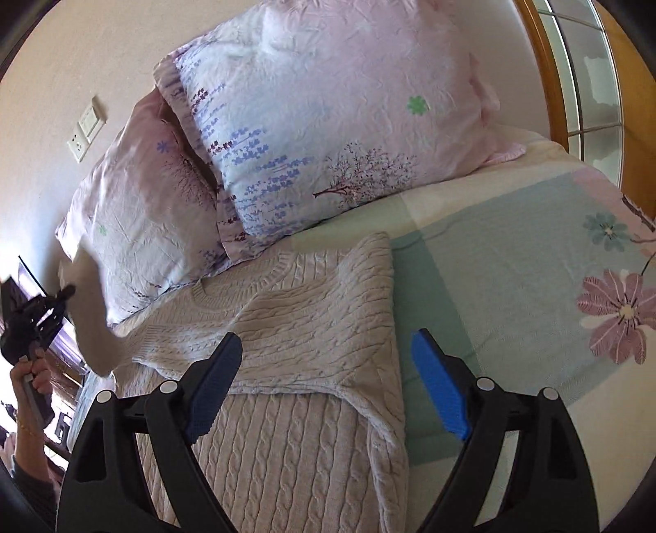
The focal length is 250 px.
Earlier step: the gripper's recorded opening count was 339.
### hey which is further back, pixel (389, 260) or pixel (163, 322)
pixel (163, 322)

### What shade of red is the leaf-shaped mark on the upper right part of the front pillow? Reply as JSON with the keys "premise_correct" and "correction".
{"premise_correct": false, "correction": "The mark on the front pillow is green, not red."}

### Answer this for the image: pixel (176, 321) closer to the camera than pixel (468, 125)?
no

### Depth comparison between the bed at pixel (513, 263) and pixel (454, 231): which is farther?
pixel (454, 231)

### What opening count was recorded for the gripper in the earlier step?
The recorded opening count was 339.

### What's the camera depth reading for pixel (275, 459) in millimeters? A rough figure will do. Just the number.
151

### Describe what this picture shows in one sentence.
A cream cable-knit sweater lies on a bed with floral pillows and a patterned sheet, with a black gripper in the foreground and a person's hand holding another black device at the left.

